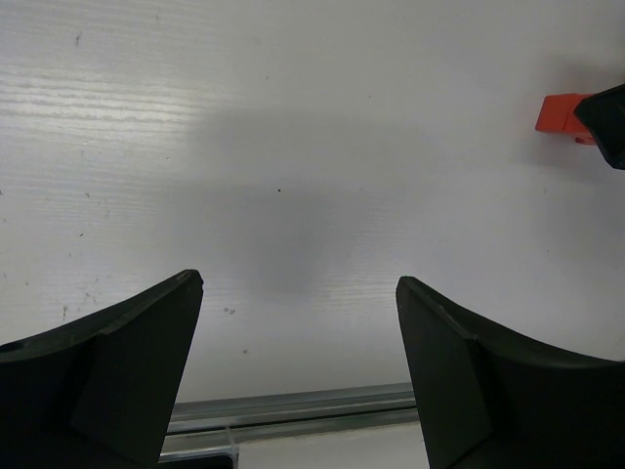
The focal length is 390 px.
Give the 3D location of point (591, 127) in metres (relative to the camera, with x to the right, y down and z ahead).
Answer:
(0.203, -0.080, 0.276)

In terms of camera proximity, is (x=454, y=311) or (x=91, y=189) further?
(x=91, y=189)

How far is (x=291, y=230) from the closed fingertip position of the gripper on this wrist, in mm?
154

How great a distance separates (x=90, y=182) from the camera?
257 mm

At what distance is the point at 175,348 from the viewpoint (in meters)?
0.12

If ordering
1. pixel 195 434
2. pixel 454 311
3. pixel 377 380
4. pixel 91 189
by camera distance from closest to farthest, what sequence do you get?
pixel 454 311 → pixel 91 189 → pixel 195 434 → pixel 377 380

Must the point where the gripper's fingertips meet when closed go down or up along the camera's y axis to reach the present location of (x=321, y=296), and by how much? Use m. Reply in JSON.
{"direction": "down", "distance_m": 0.032}

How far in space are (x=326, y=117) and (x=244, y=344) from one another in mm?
192

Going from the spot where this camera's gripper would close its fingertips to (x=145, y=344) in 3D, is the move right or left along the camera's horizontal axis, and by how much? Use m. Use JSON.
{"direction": "left", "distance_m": 0.038}

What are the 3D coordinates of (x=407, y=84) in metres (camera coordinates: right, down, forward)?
(0.074, -0.119, 0.296)

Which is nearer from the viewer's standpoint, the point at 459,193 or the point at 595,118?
the point at 595,118

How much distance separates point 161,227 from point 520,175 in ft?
1.01

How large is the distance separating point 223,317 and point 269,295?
0.131 ft

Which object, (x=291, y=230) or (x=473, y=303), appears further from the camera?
(x=473, y=303)

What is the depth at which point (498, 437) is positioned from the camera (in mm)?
69

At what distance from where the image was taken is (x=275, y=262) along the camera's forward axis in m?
0.30

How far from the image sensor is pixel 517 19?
0.30m

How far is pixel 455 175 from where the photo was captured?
0.33 metres

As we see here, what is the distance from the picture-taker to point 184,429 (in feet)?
1.07

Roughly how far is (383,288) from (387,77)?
17.3cm

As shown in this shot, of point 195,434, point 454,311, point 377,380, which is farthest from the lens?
point 377,380

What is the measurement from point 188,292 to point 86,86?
186mm

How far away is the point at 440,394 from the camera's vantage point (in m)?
0.10

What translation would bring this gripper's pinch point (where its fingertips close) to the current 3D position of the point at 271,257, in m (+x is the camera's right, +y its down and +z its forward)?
(-0.026, -0.001, 0.154)

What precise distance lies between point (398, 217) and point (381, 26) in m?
0.15

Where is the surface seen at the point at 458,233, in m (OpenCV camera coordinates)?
(0.130, -0.005, 0.342)

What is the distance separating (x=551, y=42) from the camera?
12.52 inches
